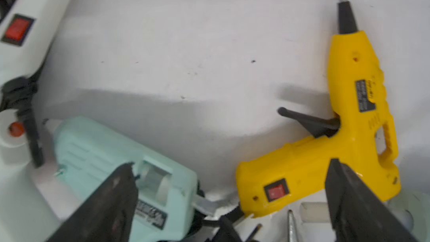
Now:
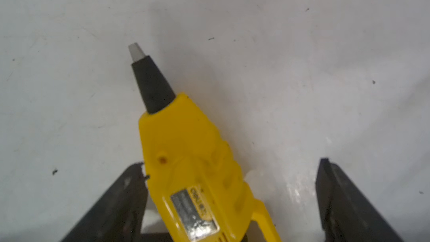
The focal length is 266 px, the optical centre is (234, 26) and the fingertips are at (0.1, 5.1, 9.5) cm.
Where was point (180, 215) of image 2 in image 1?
[357, 94]
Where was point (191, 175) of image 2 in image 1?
[370, 73]
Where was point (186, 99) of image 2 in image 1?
[363, 33]
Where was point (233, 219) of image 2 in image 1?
[383, 110]
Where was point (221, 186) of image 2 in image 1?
[381, 87]
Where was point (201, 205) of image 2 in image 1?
[371, 92]
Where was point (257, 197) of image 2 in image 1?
[389, 110]
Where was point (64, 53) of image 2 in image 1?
out of view
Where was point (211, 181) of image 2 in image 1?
[377, 81]
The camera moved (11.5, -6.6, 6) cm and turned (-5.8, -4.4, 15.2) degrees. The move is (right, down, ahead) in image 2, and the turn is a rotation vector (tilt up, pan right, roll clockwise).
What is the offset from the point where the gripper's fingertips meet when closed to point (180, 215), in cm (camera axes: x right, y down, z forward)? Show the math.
Same point in image 1: (357, 94)
Lens distortion: small
Without the rotation = (357, 94) rotated by (5.8, 4.4, -15.2) degrees = (391, 30)
Shift in x = 391 − 180 = 211 px
Pixels from centre = 391 − 234 = 157 px
Depth = (focal length × move right − pixels from centre × move ahead) / shift = (266 × 11.5 − 157 × 6) / 211 = (3059 − 942) / 211 = 2117 / 211 = 10.0 cm
Right of the camera ≈ -2.0 cm
Down from the camera ≈ 6.6 cm
Offset = (right, down, depth) − fingertips = (-2.0, 6.6, 10.0) − (0.1, 5.1, 9.5) = (-2.1, 1.5, 0.5) cm
Between the fingers? maybe
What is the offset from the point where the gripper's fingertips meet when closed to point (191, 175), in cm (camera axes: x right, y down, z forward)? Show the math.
Same point in image 1: (370, 73)
Lens distortion: small
Without the rotation = (370, 73) rotated by (5.8, 4.4, -15.2) degrees = (400, 6)
Shift in x = 400 − 191 = 209 px
Pixels from centre = 400 − 234 = 166 px
Depth = (focal length × move right − pixels from centre × move ahead) / shift = (266 × 11.5 − 166 × 6) / 209 = (3059 − 996) / 209 = 2063 / 209 = 9.9 cm
Right of the camera ≈ -1.6 cm
Down from the camera ≈ 5.1 cm
Offset = (right, down, depth) − fingertips = (-1.6, 5.1, 9.9) − (0.1, 5.1, 9.5) = (-1.7, 0.0, 0.4) cm
Between the fingers? yes
